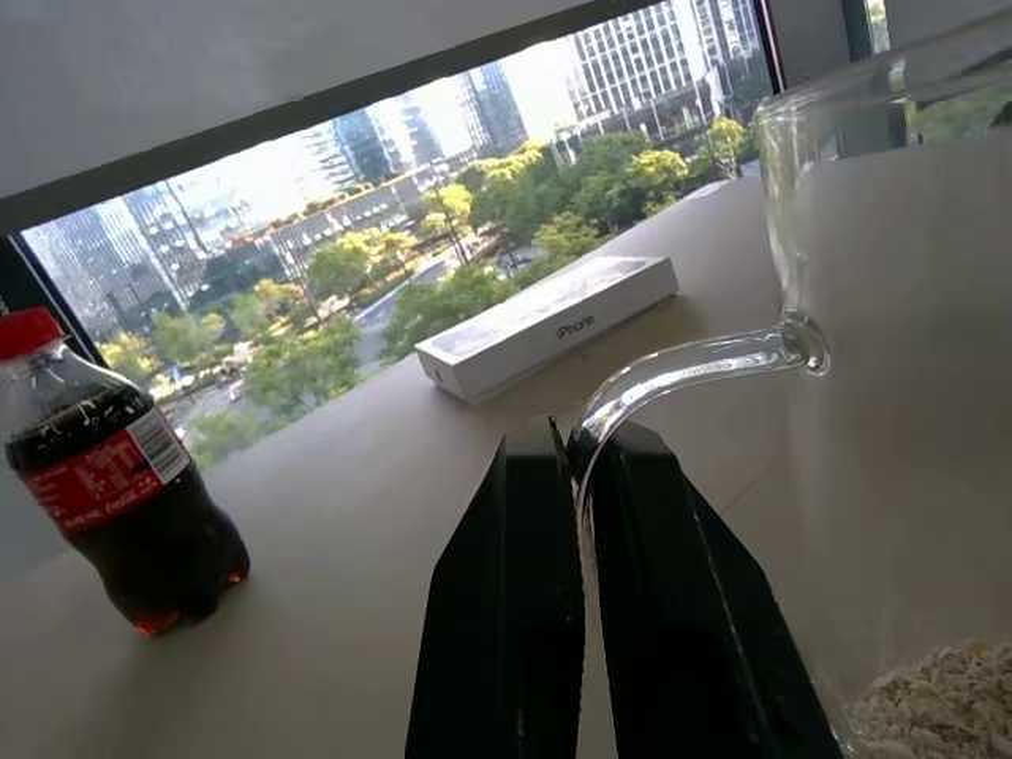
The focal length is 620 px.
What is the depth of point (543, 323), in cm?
42.4
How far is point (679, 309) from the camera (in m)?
0.417
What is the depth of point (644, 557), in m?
0.065
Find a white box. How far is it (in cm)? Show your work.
Location: (494, 348)
Edge pixels: (433, 381), (667, 259)
Size in pixels = sqrt((667 - 433)**2 + (381 - 259)**2) = 264 px
True size ~ 19.2 cm
Depth = focal length * true size / size in pixels = 620 * 19.2 / 264 = 45.1 cm
